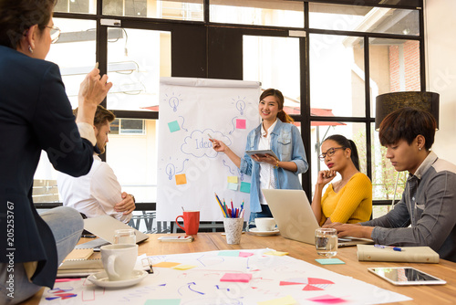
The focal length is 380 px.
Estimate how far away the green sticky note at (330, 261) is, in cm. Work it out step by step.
Edges: (316, 261), (343, 261)
True span ~ 7.4 cm
Apparent span = 343 - 316 = 27 px
Distance = focal length * true span / apparent span = 380 * 7.4 / 27 = 104.1 cm
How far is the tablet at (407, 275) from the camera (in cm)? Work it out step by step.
Edges: (368, 268), (446, 283)
True span ~ 18.7 cm
Apparent span = sqrt((446 - 368)**2 + (283 - 268)**2) = 79 px
Distance = focal length * true span / apparent span = 380 * 18.7 / 79 = 89.9 cm
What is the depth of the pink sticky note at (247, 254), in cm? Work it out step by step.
Edges: (239, 253), (253, 254)
True span ~ 4.7 cm
Apparent span = sqrt((253 - 239)**2 + (254 - 253)**2) = 14 px
Distance = focal length * true span / apparent span = 380 * 4.7 / 14 = 127.6 cm
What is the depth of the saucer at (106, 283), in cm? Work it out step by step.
Edges: (87, 278), (146, 275)
True span ~ 13.4 cm
Apparent span = sqrt((146 - 87)**2 + (278 - 275)**2) = 59 px
Distance = focal length * true span / apparent span = 380 * 13.4 / 59 = 86.3 cm
